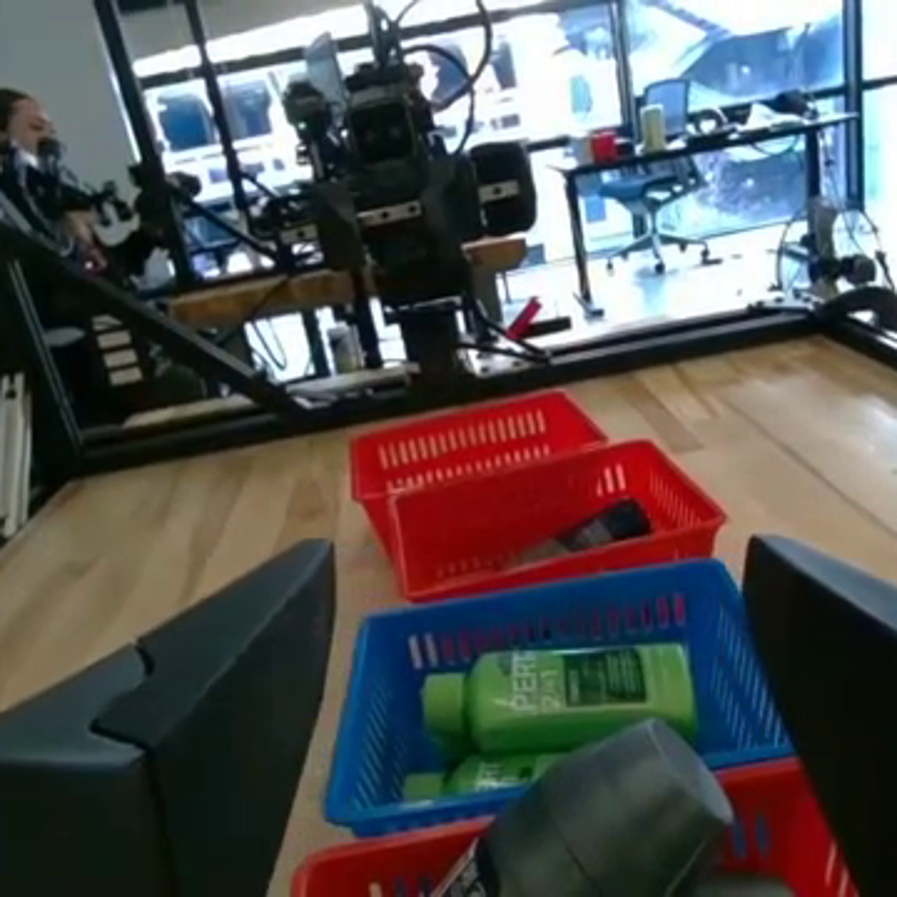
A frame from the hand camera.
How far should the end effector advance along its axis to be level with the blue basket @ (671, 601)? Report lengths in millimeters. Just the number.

200

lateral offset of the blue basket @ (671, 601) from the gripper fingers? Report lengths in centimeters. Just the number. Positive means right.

6.8

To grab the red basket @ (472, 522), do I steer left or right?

left

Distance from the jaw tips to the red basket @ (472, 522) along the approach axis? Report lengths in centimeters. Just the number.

31.6

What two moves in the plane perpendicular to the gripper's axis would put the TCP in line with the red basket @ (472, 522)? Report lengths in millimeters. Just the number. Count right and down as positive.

[-17, 145]

